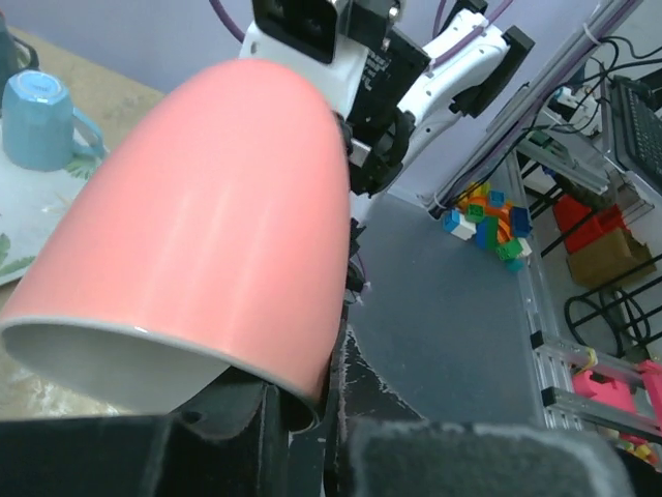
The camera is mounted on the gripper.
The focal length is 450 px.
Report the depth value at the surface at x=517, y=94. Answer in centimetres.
Relative to the camera, the surface at x=517, y=94 sits at a depth of 76.0cm.

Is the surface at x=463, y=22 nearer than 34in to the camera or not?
Yes.

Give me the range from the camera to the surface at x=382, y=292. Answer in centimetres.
Measured from the camera, the surface at x=382, y=292 is 74.9cm away.

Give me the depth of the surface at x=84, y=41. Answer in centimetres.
The estimated depth of the surface at x=84, y=41 from the camera is 77.0cm.

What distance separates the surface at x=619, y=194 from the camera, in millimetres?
The surface at x=619, y=194 has a depth from the camera of 2793mm.

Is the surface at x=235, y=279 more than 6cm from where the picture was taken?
Yes.

